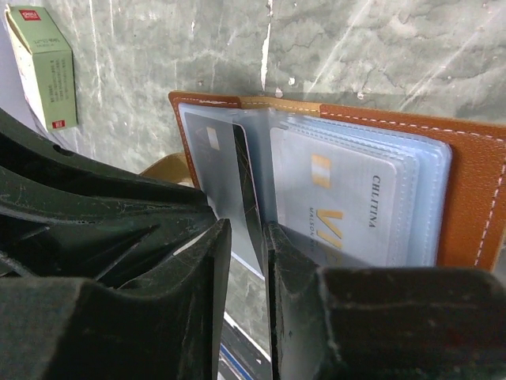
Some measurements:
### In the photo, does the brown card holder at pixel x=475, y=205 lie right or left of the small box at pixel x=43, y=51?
Right

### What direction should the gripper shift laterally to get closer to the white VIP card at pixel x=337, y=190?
Right

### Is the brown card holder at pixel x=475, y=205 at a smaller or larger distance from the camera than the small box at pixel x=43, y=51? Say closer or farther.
Closer

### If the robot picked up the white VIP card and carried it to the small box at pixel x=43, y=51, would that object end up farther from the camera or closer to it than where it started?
Farther

